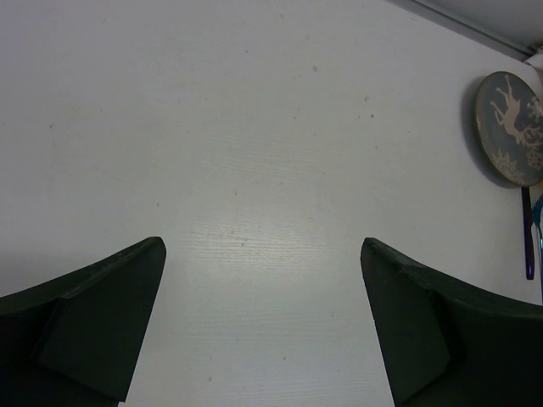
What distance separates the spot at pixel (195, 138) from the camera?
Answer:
14 inches
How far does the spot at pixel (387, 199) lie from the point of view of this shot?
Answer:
18 inches
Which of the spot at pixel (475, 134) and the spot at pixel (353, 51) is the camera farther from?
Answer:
the spot at pixel (475, 134)
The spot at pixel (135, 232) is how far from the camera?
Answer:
13 inches
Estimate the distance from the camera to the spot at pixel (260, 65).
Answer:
16 inches
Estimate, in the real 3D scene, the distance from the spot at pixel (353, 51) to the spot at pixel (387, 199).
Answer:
9 inches
